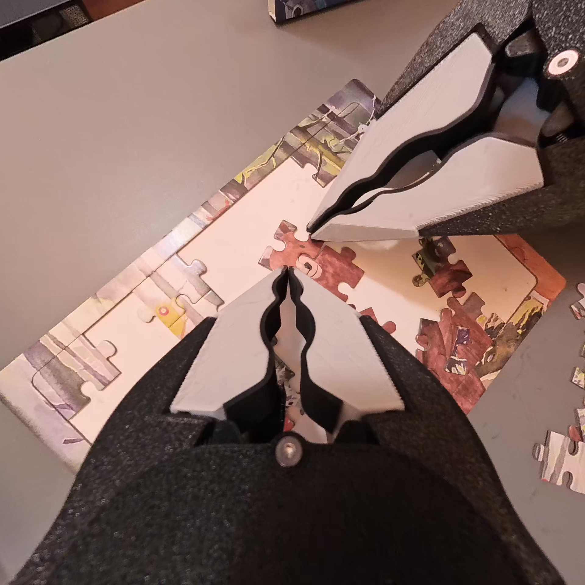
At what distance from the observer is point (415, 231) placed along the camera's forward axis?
108 mm

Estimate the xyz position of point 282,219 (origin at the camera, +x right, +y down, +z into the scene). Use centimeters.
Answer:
(-0.7, -4.9, 16.2)

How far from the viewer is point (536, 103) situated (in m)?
0.09

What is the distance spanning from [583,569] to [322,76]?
1.208ft

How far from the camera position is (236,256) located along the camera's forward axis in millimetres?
156

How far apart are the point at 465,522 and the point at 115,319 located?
169 millimetres

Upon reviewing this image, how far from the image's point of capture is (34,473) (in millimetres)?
129

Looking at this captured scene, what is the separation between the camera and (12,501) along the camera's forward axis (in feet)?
0.41

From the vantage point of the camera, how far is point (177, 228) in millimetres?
154

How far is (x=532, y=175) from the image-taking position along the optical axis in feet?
0.27

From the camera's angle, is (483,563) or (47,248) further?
(47,248)

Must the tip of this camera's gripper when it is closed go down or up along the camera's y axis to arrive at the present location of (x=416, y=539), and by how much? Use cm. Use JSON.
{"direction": "down", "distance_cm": 5.5}

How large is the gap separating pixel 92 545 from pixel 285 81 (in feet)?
0.78

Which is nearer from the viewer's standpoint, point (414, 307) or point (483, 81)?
point (483, 81)

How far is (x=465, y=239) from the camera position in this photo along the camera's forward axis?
0.17 meters

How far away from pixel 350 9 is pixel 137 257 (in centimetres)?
24.5

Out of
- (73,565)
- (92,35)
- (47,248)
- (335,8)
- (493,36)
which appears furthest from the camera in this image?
(335,8)

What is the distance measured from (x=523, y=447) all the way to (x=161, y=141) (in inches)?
12.15

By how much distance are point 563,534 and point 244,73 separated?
1.211 feet

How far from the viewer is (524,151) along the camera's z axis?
84 millimetres

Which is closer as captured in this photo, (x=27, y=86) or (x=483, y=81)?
(x=483, y=81)

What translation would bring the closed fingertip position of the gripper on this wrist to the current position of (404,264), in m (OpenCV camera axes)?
(0.076, -0.005, 0.015)

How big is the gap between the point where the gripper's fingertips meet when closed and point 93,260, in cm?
11.9

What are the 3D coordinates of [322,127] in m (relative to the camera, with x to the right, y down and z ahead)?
(0.021, -0.117, 0.175)

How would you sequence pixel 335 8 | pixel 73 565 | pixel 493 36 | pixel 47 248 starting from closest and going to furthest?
1. pixel 73 565
2. pixel 493 36
3. pixel 47 248
4. pixel 335 8

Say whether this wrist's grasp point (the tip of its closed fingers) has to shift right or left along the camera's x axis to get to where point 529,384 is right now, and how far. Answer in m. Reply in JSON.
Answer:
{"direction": "right", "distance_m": 0.160}

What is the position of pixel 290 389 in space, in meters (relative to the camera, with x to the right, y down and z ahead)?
(-0.001, 0.059, 0.149)
